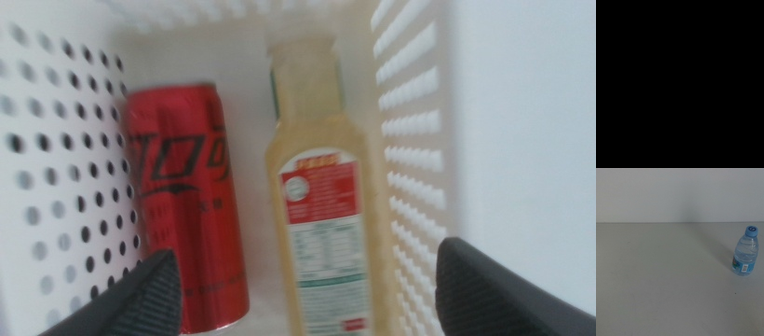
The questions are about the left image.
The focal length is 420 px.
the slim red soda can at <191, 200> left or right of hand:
Left
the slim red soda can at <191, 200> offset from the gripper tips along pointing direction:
103 mm
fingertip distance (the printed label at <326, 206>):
91 mm
